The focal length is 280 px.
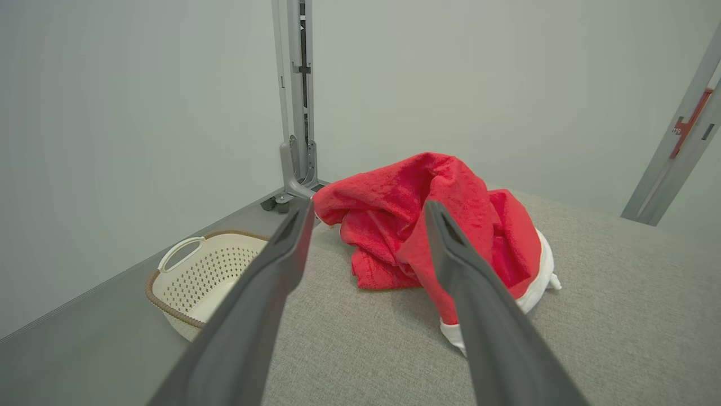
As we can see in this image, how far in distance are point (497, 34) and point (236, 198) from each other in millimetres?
832

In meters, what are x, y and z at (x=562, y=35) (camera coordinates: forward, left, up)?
(0.585, -0.442, 0.347)

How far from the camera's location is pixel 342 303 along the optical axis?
0.866ft

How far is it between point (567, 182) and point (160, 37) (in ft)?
3.258

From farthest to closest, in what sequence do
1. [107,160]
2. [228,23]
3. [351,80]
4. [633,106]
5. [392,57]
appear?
[351,80] → [392,57] → [228,23] → [633,106] → [107,160]

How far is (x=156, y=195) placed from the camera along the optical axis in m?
0.620

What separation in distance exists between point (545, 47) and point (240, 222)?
969mm

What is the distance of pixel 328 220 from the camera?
12.64 inches

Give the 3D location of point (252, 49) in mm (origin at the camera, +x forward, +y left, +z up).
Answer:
(732, 294, 390)

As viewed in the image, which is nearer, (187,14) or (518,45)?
(187,14)

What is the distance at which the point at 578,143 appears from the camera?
64.9 centimetres

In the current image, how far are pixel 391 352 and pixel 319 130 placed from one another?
2.865ft

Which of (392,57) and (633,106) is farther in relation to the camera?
(392,57)

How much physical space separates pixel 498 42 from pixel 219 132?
2.401 ft

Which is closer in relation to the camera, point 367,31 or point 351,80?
point 367,31

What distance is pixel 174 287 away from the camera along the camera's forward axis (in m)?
0.575

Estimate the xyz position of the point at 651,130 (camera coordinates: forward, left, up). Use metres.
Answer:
(0.574, -0.634, 0.139)

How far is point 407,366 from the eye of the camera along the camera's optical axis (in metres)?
0.216

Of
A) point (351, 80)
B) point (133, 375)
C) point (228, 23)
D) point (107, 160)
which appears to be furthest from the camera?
point (351, 80)

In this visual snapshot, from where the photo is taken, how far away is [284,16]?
0.780 m

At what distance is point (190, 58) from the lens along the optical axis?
0.608 meters

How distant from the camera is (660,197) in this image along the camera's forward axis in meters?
0.608
